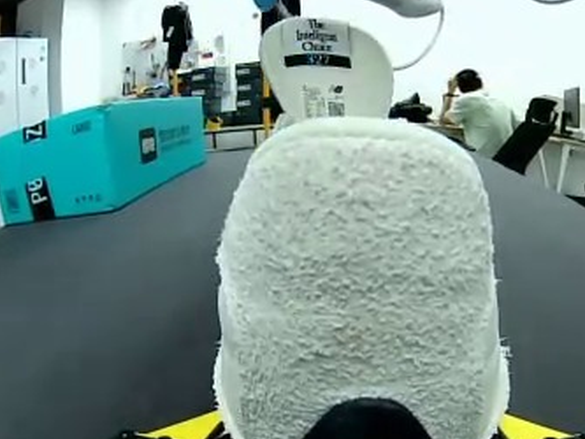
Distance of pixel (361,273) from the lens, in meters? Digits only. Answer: 0.068
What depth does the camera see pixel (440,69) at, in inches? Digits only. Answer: 113.5
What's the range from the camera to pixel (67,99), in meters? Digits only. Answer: 2.938
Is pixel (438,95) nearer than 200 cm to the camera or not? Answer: No
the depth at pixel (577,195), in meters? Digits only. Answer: 2.877
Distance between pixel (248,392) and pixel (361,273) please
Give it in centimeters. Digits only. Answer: 3.6
